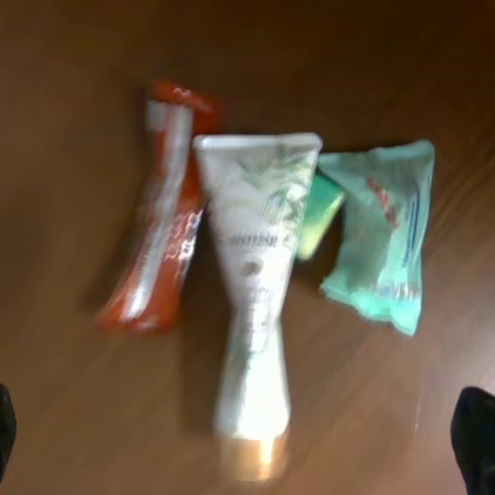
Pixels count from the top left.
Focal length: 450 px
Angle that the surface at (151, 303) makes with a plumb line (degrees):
66
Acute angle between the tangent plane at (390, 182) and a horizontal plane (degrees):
34
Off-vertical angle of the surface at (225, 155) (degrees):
69
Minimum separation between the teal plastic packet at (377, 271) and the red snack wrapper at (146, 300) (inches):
3
